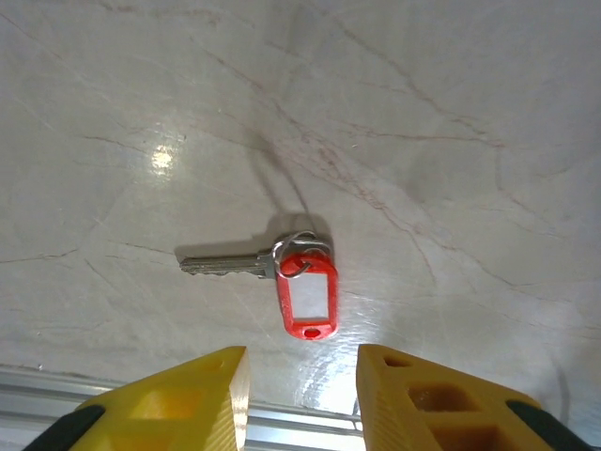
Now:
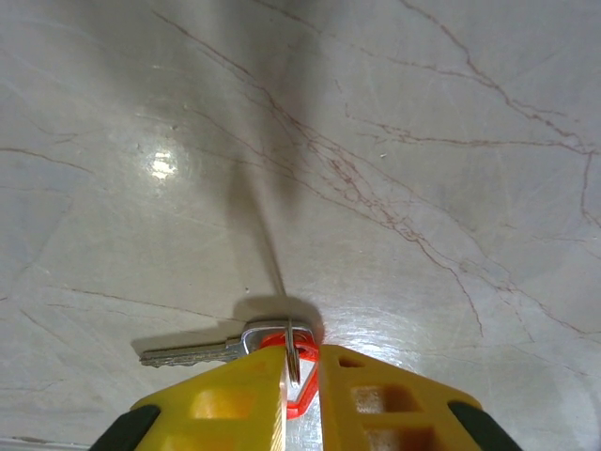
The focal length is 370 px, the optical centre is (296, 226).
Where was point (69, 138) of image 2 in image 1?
[138, 130]
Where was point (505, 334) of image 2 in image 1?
[453, 285]
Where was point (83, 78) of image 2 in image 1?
[152, 90]
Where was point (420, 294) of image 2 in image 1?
[386, 251]
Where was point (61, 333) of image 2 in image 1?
[113, 279]
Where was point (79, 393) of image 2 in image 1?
[120, 332]
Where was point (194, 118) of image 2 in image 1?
[225, 118]
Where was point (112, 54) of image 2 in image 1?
[173, 76]
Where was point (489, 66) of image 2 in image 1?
[423, 86]
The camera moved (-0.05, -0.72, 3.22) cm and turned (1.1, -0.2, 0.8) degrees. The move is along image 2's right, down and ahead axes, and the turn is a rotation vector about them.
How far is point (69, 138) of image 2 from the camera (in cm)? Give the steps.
In image 1: (138, 130)
Lens distortion: small
Without the rotation = (138, 130) rotated by (-1.1, 0.2, -0.8) degrees = (139, 140)
Shift in x = 139 - 69 = 70 px
Pixels from centre = 139 - 296 = -157 px
Depth = (focal length × move right - pixels from centre × move ahead) / shift = (370 × (-0.05) - (-157) × 3.22) / 70 = (-18.5 - (-505.54)) / 70 = 487.04 / 70 = 7.0 cm
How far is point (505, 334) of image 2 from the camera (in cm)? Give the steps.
In image 1: (453, 285)
Lens distortion: small
Without the rotation = (453, 285) rotated by (-1.1, 0.2, -0.8) degrees = (456, 290)
Shift in x = 456 - 505 = -49 px
Pixels from centre = 456 - 296 = 160 px
Depth = (focal length × move right - pixels from centre × move ahead) / shift = (370 × (-0.05) - 160 × 3.22) / (-49) = (-18.5 - 515.2) / (-49) = -533.7 / (-49) = 10.9 cm
